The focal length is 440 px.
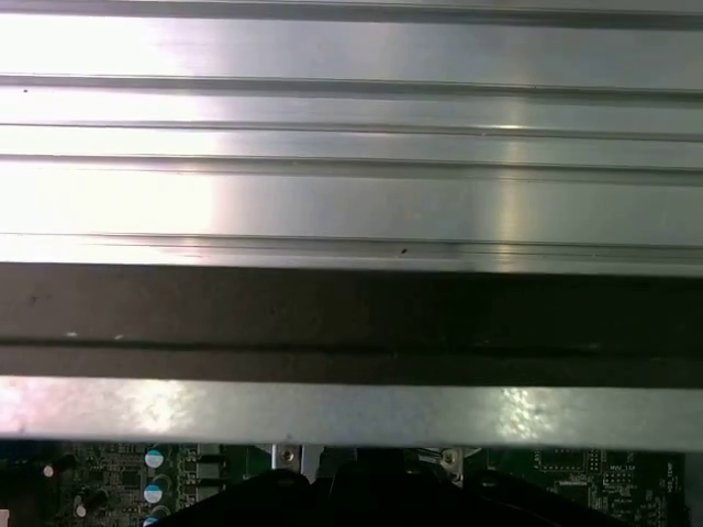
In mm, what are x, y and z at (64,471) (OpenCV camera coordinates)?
(-128, 91, 193)

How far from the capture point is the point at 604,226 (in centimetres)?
21.5

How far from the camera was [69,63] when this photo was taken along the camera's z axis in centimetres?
20.9

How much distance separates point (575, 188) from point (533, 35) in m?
0.077

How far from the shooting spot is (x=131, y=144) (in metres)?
0.213

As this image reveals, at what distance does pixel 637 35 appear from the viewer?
0.205m

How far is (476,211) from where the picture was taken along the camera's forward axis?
218mm

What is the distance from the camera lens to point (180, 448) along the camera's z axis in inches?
7.64

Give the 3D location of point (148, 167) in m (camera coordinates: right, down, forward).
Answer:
(-0.100, -0.051, 0.215)

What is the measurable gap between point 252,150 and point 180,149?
0.035m

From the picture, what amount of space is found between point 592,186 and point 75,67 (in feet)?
0.857

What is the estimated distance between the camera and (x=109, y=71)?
20.9cm

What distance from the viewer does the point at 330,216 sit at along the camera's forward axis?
0.715 feet

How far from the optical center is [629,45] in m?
0.206

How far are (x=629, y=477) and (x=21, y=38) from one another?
353 millimetres

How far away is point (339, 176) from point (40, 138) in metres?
0.148

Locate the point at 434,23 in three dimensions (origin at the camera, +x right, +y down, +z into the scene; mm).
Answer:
(41, -119, 208)

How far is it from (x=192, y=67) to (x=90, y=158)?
6.8 cm
